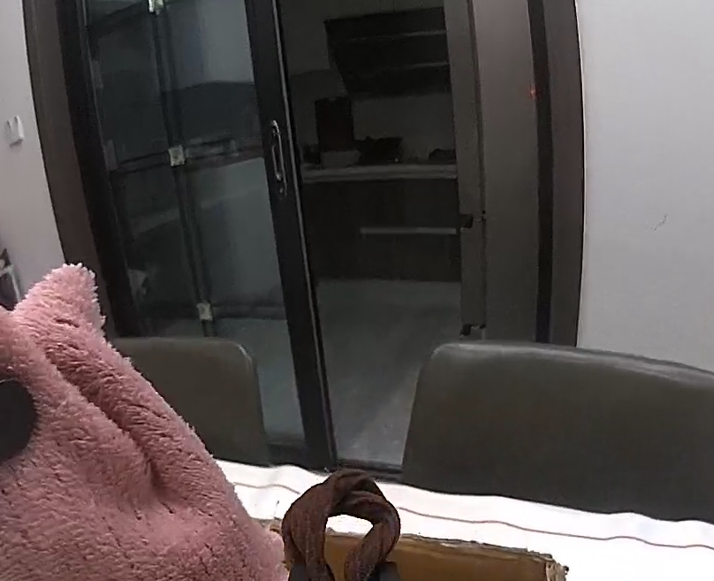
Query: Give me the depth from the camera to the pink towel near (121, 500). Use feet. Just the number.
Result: 0.4
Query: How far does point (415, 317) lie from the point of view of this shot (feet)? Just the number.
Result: 9.7
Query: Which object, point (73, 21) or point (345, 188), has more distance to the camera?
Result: point (345, 188)
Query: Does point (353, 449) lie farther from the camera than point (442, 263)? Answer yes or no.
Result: No
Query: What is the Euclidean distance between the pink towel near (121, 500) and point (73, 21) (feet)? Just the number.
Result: 6.2
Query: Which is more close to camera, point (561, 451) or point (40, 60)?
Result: point (561, 451)
